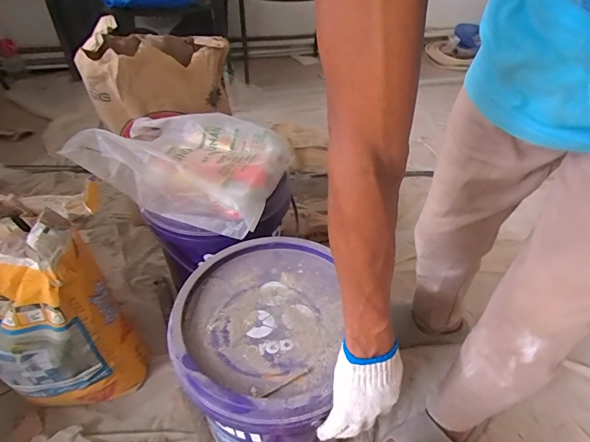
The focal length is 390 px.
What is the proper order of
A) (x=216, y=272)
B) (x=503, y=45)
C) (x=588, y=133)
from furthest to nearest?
(x=216, y=272) → (x=503, y=45) → (x=588, y=133)

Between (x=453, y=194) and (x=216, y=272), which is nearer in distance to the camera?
(x=453, y=194)

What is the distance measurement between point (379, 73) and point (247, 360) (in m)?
0.425

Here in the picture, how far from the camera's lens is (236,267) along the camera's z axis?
0.660 metres

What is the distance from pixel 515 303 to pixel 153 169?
1.909ft

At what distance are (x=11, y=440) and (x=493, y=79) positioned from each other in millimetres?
1011

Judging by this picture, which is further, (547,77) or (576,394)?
(576,394)

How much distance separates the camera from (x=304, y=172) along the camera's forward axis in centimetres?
129.5

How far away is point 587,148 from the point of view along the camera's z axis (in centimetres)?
37.0

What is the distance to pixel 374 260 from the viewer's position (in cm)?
36.1

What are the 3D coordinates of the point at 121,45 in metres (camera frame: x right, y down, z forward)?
(-0.408, -0.414, 0.941)

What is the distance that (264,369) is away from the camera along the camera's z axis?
0.532m

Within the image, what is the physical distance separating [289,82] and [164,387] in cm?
147.2

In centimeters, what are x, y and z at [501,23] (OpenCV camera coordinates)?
(22.3, -21.3, 40.9)

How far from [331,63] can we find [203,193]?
44.7 cm

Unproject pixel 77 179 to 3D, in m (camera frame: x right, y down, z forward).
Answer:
(-0.725, -0.139, 1.343)

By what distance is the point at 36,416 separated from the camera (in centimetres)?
80.4

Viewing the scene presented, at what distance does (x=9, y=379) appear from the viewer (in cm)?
69.4

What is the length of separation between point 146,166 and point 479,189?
525 millimetres

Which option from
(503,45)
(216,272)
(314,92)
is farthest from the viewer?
(314,92)

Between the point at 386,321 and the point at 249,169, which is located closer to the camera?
the point at 386,321

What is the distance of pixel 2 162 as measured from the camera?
1.365 meters

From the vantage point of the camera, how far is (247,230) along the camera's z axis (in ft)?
2.294
